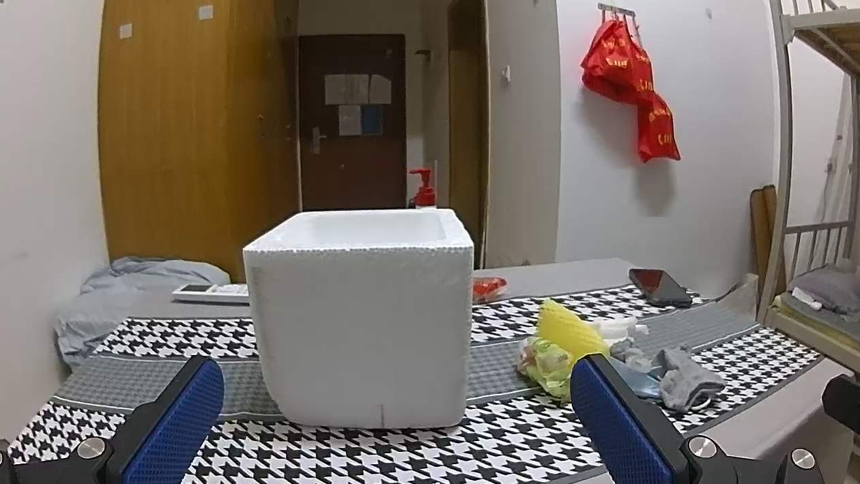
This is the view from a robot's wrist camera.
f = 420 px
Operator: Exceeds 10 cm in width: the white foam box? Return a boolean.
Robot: True
